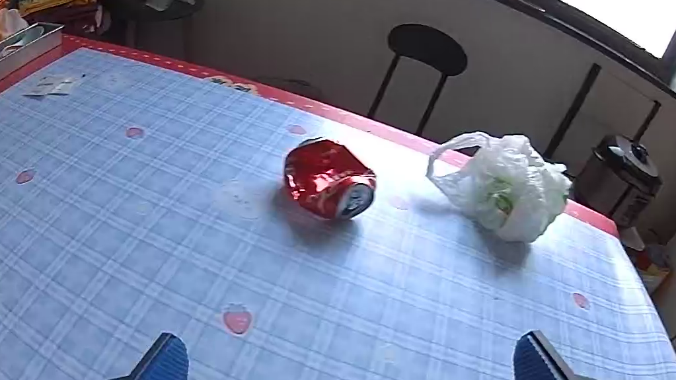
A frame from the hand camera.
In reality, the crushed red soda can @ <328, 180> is 10.3 centimeters wide.
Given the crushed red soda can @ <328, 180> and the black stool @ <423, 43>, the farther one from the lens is the black stool.
